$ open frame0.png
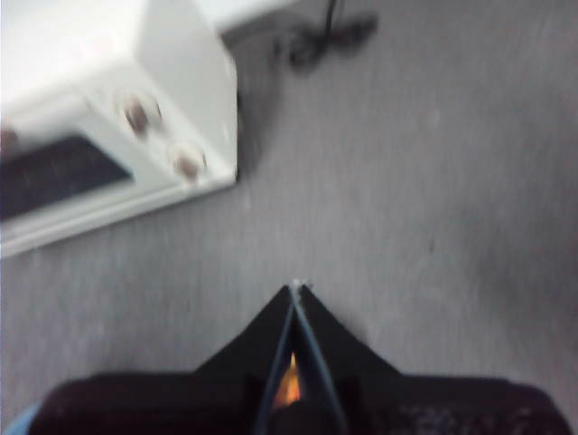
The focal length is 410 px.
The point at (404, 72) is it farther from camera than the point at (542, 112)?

yes

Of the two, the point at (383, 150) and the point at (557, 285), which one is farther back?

the point at (383, 150)

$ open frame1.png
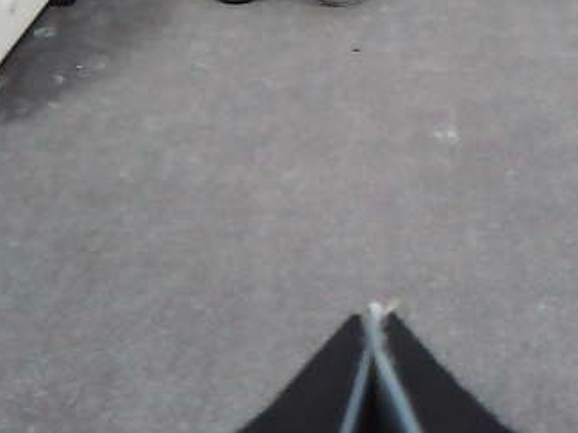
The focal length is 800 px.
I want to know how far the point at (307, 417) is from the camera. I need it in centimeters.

9.3 cm

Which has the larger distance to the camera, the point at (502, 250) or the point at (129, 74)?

the point at (129, 74)

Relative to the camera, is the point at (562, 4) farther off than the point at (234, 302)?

yes

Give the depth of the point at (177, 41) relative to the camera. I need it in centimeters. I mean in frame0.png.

39.5 cm

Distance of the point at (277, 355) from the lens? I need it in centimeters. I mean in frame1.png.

28.8 cm

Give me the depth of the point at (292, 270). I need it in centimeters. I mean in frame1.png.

32.4 cm

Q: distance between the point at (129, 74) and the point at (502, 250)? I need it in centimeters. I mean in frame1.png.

23.7 cm

